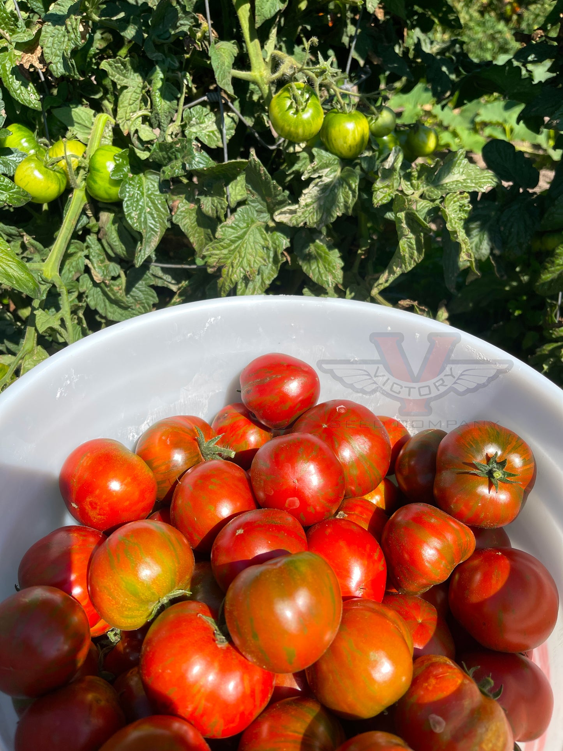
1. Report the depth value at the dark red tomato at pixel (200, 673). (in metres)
About 0.481 m.
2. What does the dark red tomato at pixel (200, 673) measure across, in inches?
Approximately 3.2 in.
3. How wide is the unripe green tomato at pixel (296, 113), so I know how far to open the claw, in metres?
Maybe 0.047 m.
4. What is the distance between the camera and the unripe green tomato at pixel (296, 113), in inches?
The depth is 26.0 in.
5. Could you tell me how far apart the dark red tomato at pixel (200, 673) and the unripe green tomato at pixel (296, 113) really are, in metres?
0.424 m
